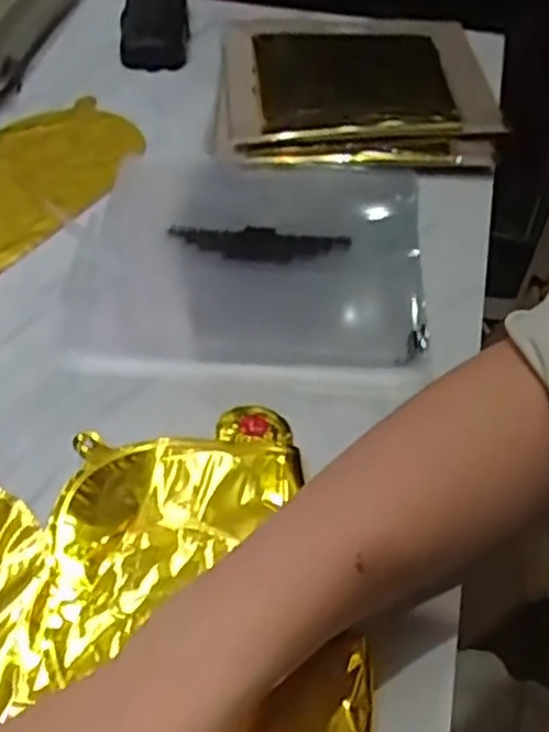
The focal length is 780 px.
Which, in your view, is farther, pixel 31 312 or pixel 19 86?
pixel 19 86

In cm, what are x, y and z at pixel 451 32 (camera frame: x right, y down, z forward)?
(14.1, -25.6, 67.7)

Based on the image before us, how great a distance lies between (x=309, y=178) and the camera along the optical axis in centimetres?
56.0

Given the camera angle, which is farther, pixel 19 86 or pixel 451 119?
pixel 19 86

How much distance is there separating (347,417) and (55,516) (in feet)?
0.52

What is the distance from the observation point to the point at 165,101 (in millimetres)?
631

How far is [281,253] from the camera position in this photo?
1.693 ft

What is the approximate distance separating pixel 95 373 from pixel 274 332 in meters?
0.10

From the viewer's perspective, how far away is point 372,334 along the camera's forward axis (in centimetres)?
46.4

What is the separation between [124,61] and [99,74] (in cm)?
2.3

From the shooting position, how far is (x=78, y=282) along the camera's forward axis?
501 millimetres

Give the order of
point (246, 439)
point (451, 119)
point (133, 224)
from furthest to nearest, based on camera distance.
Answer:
point (451, 119), point (133, 224), point (246, 439)

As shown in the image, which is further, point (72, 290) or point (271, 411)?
point (72, 290)

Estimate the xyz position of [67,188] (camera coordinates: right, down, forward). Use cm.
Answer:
(-13.8, -11.4, 56.1)

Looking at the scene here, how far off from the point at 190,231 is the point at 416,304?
154mm

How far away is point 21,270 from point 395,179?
254mm

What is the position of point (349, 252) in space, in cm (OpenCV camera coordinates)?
(4.7, -6.8, 51.4)

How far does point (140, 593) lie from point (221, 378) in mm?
135

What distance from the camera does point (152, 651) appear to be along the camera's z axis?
10.10 inches

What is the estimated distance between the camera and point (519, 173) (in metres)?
1.18

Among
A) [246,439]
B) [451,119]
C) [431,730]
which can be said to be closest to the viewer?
[431,730]

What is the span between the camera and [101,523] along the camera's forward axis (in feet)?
1.21

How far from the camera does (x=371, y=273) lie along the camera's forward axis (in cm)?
50.0
